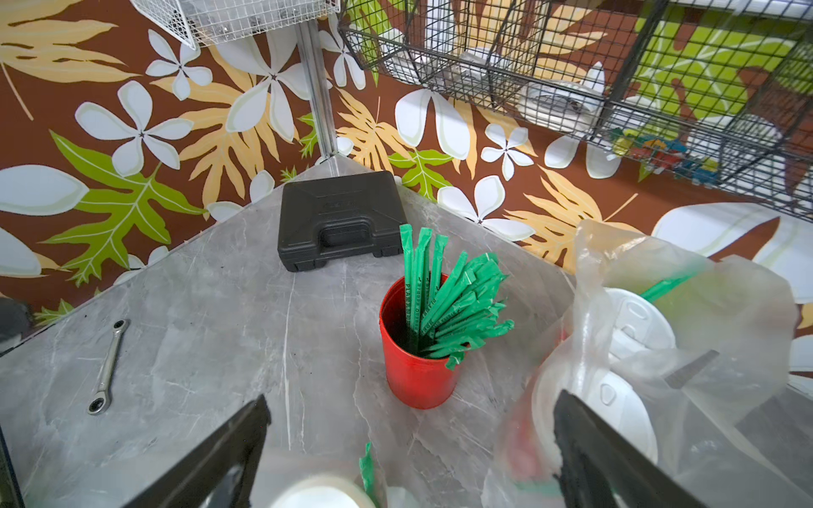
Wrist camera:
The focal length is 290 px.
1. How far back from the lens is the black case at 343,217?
526 millimeters
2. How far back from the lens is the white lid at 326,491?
187 millimeters
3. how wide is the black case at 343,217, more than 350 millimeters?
no
